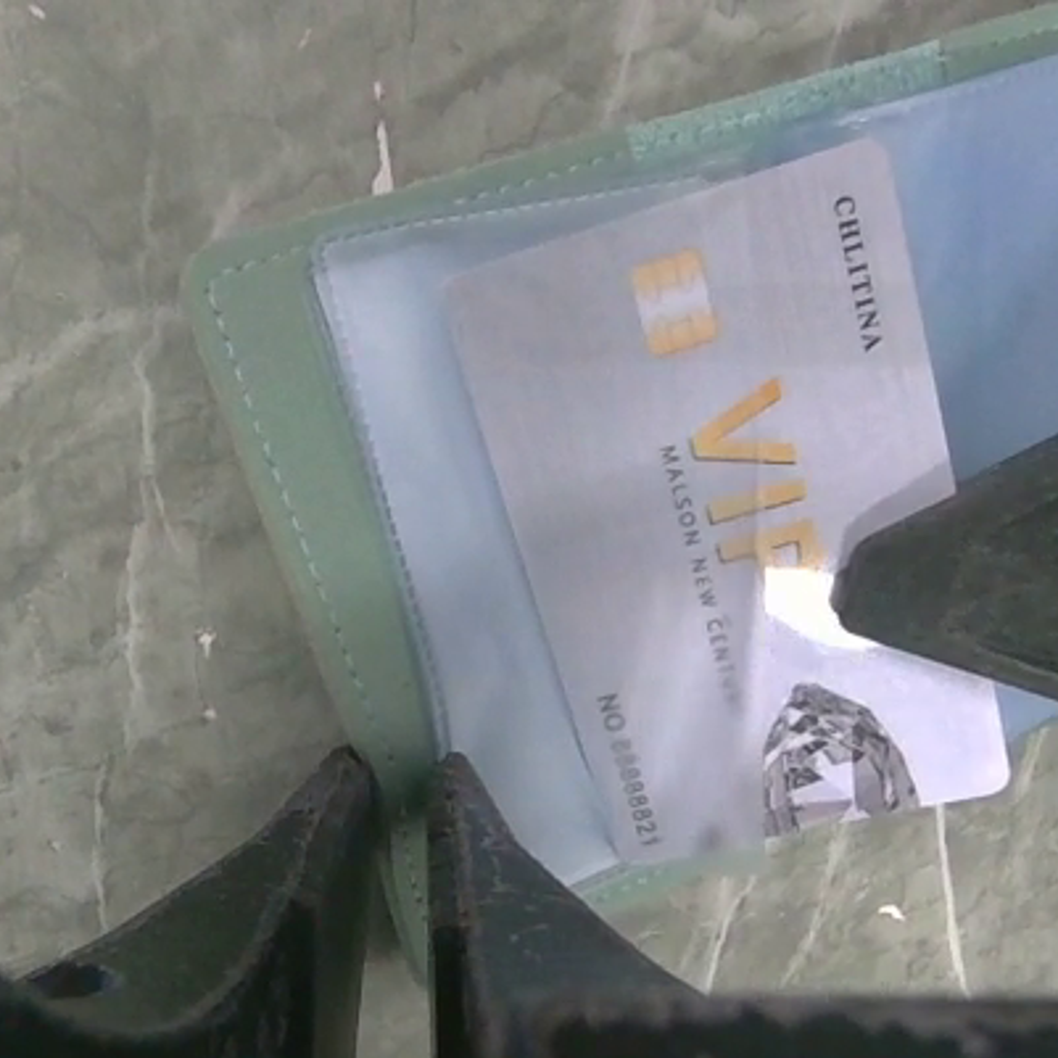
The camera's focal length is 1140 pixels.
Operator: Give your best guess for how wide the card is. Give it in inches. Round it.
Robot: 2 inches
Operator: Determine the length of the card. Give it in inches. Round it.
Robot: 3 inches
